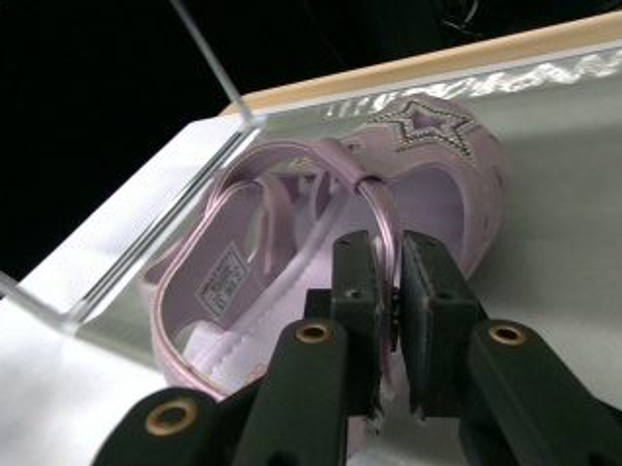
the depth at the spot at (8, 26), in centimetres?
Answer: 79 cm, roughly.
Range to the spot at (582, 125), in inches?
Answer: I'd say 8 in.
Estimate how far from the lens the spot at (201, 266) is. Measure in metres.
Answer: It's roughly 0.17 m from the lens.
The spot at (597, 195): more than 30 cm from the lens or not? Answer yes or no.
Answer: no
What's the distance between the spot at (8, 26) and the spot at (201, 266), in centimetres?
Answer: Around 88 cm.
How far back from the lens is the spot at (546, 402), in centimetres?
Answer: Close to 5 cm.
